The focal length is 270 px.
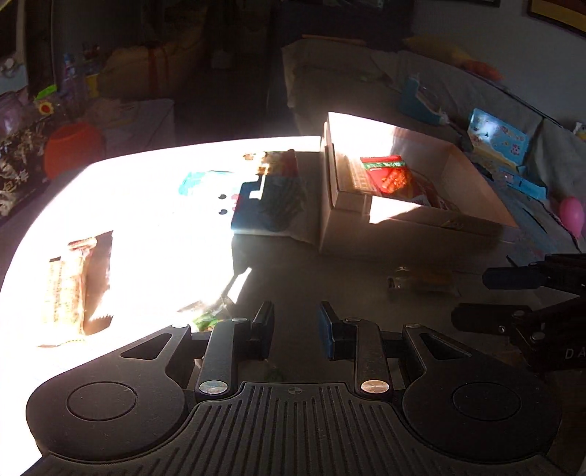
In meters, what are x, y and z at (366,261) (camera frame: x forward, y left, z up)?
(0.232, -0.063, -0.019)

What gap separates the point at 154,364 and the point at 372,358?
6.4 centimetres

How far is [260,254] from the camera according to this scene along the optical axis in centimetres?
22.2

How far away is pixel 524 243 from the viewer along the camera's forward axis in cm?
40.9

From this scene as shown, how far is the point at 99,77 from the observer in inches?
42.83

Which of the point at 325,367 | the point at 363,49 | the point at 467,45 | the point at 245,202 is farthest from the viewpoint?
the point at 363,49

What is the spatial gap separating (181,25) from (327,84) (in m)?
1.136

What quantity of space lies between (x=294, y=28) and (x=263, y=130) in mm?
719

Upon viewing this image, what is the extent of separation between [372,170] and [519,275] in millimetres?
193

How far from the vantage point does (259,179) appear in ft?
0.912

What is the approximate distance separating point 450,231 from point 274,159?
0.209 metres

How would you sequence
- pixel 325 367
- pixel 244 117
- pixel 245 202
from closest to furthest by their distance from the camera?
pixel 325 367, pixel 245 202, pixel 244 117

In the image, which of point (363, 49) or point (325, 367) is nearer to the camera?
point (325, 367)

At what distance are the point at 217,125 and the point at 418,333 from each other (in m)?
1.876

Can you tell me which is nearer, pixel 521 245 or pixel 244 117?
pixel 521 245

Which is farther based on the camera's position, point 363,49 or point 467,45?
point 363,49

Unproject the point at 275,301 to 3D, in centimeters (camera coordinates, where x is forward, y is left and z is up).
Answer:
(19.3, 1.4, -4.4)

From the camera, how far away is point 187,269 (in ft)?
0.659

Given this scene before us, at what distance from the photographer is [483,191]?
0.267 meters

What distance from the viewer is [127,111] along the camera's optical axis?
29.29 inches

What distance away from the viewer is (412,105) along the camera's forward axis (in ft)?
2.725

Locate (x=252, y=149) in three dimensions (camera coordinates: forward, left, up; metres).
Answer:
(0.348, 0.057, 0.121)

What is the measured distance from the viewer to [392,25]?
131.7 cm
